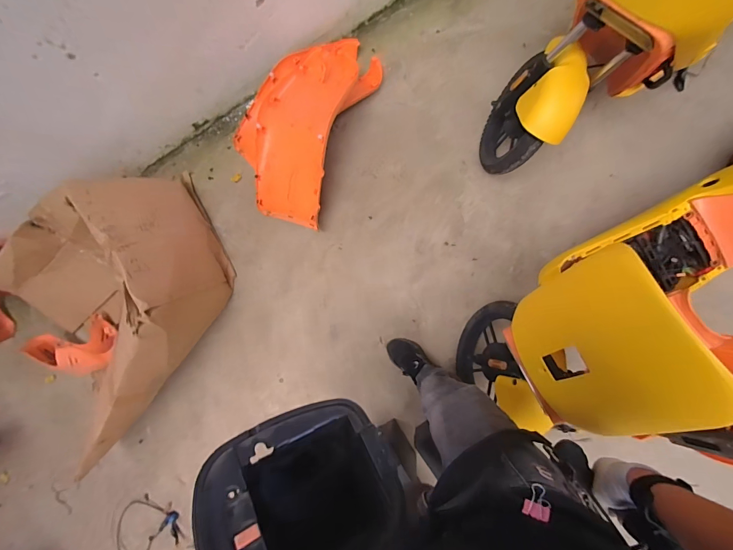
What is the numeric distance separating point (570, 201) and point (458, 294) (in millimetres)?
556

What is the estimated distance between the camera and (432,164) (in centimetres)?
131.2

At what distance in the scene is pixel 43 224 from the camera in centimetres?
125.9

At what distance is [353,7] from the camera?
1301mm

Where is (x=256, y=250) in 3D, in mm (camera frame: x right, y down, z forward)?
(-467, -106, 1436)

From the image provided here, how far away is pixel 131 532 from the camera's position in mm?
1465

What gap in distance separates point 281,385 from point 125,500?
0.869m

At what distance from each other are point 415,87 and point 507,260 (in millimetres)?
800

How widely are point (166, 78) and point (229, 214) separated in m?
0.519

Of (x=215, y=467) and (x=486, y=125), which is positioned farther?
(x=486, y=125)

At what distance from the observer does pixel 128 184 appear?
1157 millimetres

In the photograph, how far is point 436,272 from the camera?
1305 millimetres

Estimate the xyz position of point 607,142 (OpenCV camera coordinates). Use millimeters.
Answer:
(927, -510, 1254)

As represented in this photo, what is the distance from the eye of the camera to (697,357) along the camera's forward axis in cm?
40.6

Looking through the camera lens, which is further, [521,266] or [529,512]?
[521,266]

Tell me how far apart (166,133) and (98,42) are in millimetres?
393

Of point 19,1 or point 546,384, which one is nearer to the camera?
point 546,384

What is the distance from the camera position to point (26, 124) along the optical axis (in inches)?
43.61

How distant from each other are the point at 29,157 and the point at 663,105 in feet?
7.666

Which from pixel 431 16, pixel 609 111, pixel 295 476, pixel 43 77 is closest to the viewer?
pixel 295 476

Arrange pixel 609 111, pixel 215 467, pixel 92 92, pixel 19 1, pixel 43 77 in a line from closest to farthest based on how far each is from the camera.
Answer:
pixel 215 467 < pixel 19 1 < pixel 43 77 < pixel 92 92 < pixel 609 111

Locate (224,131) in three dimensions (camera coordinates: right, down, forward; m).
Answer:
(-0.620, -0.628, 1.470)

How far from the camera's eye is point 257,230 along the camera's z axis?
4.714 ft
